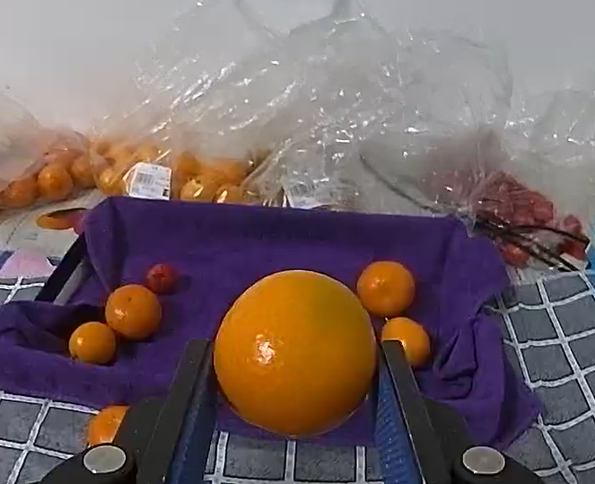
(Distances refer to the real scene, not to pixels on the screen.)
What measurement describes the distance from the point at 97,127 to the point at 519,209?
44.7 cm

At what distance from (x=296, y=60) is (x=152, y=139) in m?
0.166

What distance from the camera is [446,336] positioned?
1.262 feet

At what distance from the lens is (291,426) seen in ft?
0.344

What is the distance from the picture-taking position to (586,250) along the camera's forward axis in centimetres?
44.4

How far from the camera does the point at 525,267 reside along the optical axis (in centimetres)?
45.5

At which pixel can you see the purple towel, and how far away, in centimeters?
(284, 251), 47.8 centimeters

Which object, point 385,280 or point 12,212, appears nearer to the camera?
point 385,280

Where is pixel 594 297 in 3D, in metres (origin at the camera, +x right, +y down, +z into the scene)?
(0.241, 0.047, 0.403)

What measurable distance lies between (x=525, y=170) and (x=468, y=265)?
0.561 feet

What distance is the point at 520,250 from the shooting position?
0.464 meters

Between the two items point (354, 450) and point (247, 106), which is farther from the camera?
point (247, 106)

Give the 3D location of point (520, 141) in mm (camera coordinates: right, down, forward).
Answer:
(231, -102, 533)

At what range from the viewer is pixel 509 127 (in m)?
0.534

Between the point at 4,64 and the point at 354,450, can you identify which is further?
the point at 4,64

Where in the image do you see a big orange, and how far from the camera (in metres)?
(295, 364), 0.102 metres

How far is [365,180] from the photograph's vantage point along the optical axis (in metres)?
0.496

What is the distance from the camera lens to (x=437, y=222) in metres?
0.462
